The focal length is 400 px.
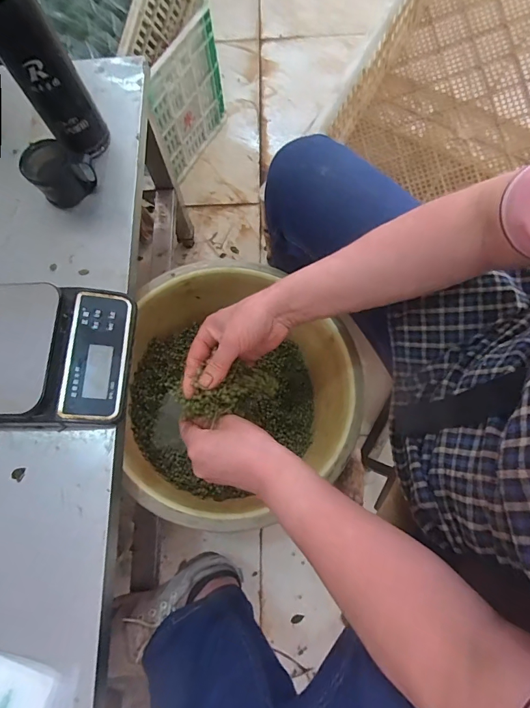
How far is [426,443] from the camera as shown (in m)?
0.39

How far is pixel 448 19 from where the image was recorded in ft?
2.71

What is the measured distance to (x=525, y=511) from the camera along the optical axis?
0.24m

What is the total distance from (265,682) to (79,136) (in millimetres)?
650

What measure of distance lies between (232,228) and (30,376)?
74.3cm

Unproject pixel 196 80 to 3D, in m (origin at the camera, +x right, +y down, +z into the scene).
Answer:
(-0.168, -0.674, 0.988)

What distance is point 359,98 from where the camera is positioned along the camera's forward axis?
2.603ft

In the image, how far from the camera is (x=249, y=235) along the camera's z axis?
3.426 feet

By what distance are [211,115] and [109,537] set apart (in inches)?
43.77

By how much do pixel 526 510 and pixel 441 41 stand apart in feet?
3.20

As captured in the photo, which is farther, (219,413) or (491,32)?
(491,32)

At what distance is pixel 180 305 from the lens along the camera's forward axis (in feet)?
2.12

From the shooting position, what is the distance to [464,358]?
0.41 m

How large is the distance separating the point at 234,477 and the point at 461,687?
228 millimetres

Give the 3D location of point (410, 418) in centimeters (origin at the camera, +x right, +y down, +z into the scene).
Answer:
(14.9, 6.6, 41.0)

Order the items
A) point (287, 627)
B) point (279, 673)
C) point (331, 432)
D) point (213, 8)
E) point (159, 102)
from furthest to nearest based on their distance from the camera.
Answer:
point (213, 8) > point (159, 102) > point (287, 627) > point (331, 432) > point (279, 673)

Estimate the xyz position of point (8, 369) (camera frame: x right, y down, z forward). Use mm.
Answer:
(-270, 16, 420)

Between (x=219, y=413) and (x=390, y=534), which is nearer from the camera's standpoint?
(x=390, y=534)

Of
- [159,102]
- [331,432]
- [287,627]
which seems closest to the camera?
[331,432]

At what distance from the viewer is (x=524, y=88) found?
2.596 ft

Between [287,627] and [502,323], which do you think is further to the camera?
[287,627]

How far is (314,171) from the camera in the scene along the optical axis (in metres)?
0.45
